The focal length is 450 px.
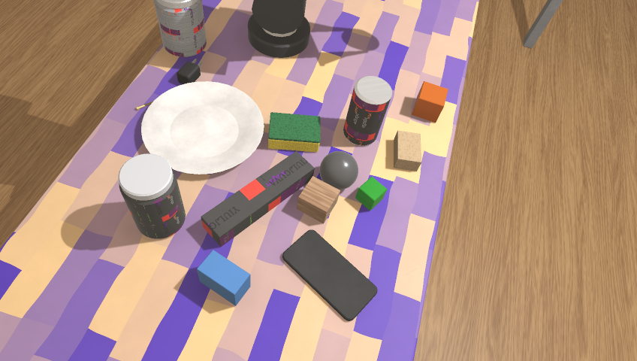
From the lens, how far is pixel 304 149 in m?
0.83

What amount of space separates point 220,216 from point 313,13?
22.90 inches

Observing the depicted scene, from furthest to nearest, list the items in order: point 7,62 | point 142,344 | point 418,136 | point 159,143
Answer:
point 7,62
point 418,136
point 159,143
point 142,344

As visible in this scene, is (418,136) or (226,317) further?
(418,136)

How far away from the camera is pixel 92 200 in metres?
0.73

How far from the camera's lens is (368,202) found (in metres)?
0.77

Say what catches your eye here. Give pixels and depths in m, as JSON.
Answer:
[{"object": "can", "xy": [366, 110], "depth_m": 0.773}, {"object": "cube", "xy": [430, 101], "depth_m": 0.873}, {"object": "box", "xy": [407, 150], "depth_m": 0.826}]

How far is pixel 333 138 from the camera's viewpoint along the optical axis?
86.1cm

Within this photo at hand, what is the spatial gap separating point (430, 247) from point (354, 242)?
13.0 cm

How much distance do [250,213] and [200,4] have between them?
1.410 ft

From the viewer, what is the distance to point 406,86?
960mm

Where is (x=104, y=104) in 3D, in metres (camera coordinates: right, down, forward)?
(-0.779, -0.278, 1.657)

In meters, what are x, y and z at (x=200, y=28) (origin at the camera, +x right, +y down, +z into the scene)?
(-0.231, -0.299, 0.894)

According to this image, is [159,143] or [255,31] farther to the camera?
[255,31]

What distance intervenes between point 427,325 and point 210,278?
0.91m

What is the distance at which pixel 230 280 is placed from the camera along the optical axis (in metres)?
0.64

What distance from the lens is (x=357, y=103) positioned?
2.543ft

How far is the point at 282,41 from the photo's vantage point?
0.94 metres
